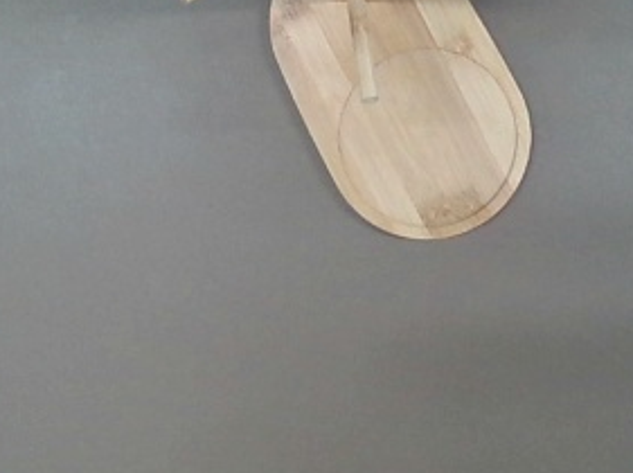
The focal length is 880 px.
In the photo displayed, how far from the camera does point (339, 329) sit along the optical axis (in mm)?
606

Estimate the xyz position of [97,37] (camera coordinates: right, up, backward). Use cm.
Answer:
(-14.9, 13.6, -58.8)

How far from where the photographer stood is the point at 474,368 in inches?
23.93

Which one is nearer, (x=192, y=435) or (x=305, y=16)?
(x=305, y=16)

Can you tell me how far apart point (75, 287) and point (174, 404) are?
0.11 meters

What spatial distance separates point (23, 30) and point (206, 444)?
31.2 centimetres

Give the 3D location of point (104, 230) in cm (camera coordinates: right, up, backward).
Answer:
(-14.6, 0.4, -60.0)

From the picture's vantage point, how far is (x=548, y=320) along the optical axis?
605 millimetres

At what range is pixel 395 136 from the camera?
1.915 feet

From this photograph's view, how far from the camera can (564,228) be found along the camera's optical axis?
1.966 feet

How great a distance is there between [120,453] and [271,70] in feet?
0.94

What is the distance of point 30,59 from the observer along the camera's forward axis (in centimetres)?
59.0

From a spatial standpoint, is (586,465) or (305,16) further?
(586,465)

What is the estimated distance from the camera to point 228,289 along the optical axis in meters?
0.60

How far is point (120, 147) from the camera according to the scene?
0.59 metres

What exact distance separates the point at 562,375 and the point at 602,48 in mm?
225

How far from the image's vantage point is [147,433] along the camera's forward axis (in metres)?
0.61

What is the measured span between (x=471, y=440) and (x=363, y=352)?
9.7 cm

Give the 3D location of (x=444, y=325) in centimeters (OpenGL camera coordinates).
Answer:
(8.8, -6.1, -60.5)
